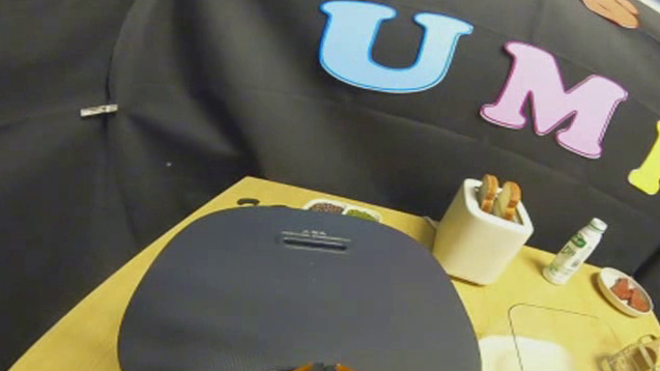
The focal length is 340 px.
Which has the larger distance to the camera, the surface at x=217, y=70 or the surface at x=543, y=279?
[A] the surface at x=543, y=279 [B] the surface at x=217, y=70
B
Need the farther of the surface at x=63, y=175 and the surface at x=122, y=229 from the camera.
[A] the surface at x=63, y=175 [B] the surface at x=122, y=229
B
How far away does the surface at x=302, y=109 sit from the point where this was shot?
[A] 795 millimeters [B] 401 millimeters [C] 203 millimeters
A
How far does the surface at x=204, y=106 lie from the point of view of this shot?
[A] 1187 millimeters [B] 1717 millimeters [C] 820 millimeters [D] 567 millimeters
C
